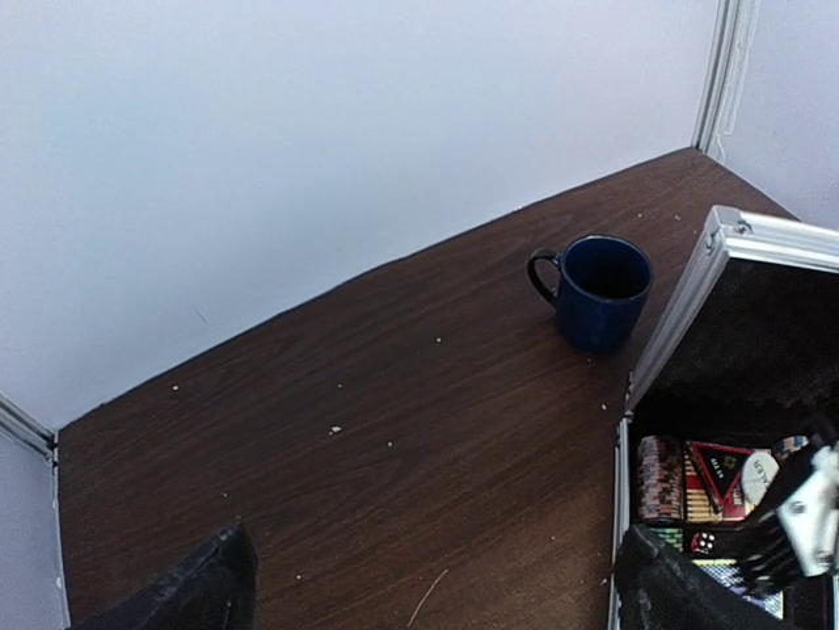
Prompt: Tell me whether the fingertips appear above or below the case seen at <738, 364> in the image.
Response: In the image, the fingertips are below the case seen at <738, 364>.

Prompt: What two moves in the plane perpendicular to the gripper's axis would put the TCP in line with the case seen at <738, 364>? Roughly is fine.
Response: The gripper should go 9 in right and 2 in down.

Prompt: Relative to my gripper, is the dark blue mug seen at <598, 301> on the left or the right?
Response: I'd say right.

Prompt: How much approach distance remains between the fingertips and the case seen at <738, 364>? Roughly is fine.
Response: 7 in ahead.

